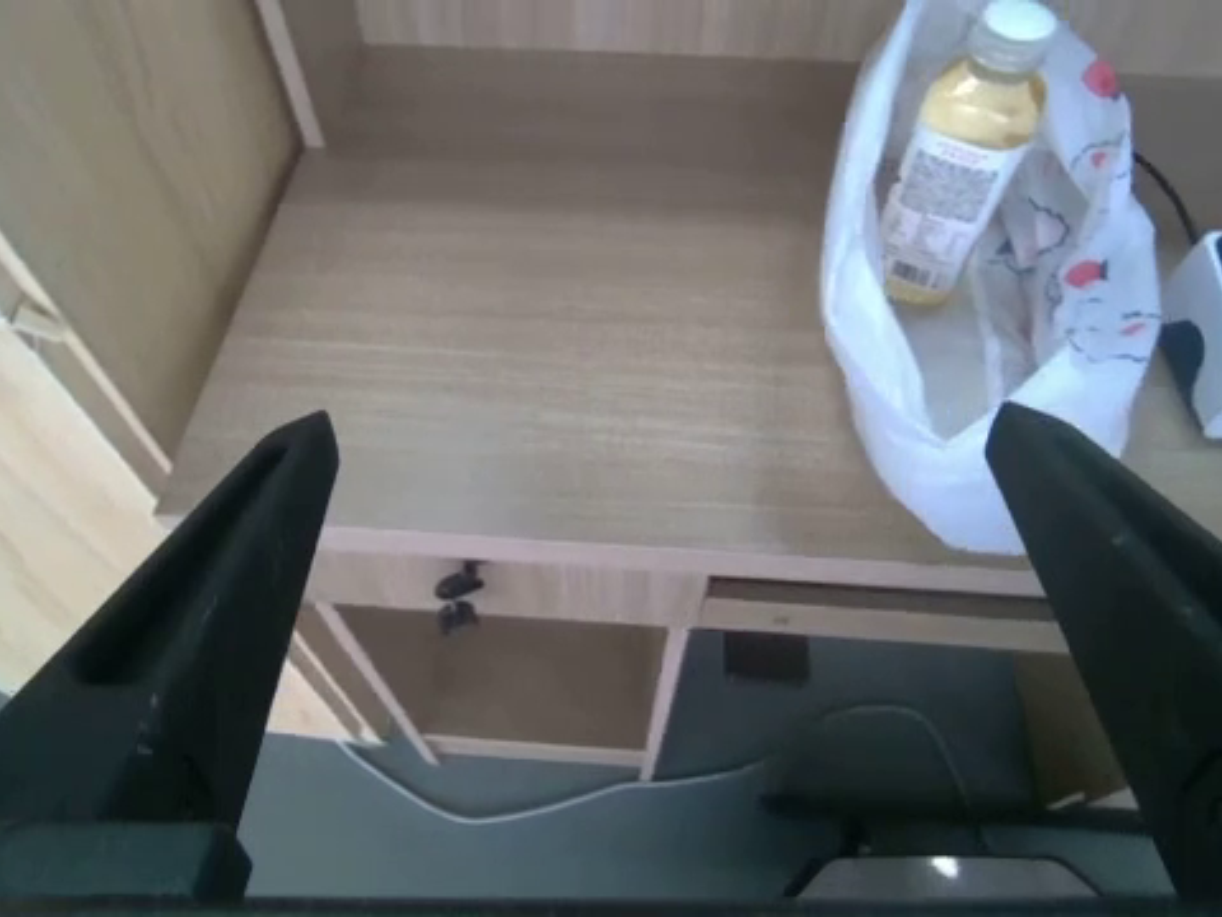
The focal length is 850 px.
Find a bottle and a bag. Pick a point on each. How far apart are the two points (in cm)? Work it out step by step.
Bottle: pixel (983, 98), depth ≈ 44.5 cm
Bag: pixel (1070, 207), depth ≈ 54.1 cm
Offset in the image plane ≈ 10.7 cm
Depth offset = 54.1 − 44.5 = 9.6 cm
Distance = √(offset in the image plane² + depth offset²) = √(10.7² + 9.6²) = 14.4 cm
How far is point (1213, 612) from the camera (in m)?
0.091
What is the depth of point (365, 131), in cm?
66.3
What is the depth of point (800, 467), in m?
0.494
